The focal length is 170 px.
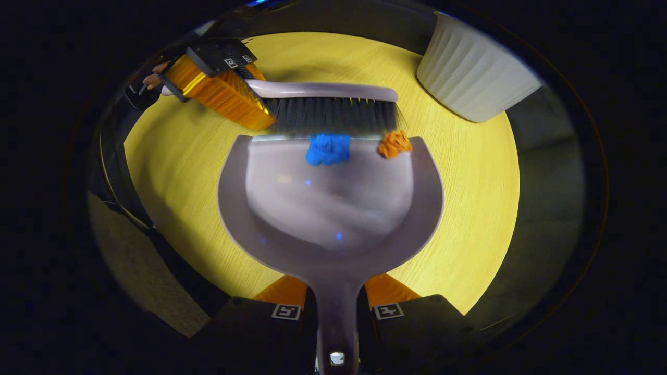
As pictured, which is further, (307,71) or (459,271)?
(307,71)

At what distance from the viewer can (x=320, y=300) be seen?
0.081m

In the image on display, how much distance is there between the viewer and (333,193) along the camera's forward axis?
0.559 feet

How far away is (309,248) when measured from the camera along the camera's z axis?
0.504ft

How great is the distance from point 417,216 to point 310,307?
133 millimetres

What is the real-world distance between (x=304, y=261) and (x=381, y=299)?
0.079 m

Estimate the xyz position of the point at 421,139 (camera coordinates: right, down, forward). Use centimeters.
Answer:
(9.8, -6.6, 16.0)

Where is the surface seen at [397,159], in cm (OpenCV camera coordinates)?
(7.2, -4.2, 17.7)

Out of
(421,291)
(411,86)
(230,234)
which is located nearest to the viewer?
(230,234)

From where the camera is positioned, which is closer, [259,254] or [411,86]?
[259,254]

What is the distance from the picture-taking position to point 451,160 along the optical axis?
0.188 m

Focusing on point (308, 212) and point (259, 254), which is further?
point (308, 212)

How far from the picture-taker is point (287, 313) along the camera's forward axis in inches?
2.35

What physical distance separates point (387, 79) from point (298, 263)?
1.061 feet

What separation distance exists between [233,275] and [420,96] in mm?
409

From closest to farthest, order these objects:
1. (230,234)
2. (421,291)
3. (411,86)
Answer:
(230,234), (421,291), (411,86)

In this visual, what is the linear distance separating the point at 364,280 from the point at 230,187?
5.99 inches

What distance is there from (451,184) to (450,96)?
0.163 meters

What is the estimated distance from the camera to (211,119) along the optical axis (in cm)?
19.4

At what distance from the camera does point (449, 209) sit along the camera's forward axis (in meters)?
0.175

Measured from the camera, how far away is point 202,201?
0.564 ft

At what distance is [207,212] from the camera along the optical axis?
0.170 metres

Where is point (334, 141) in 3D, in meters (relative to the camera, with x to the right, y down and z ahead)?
(0.000, -0.059, 0.168)
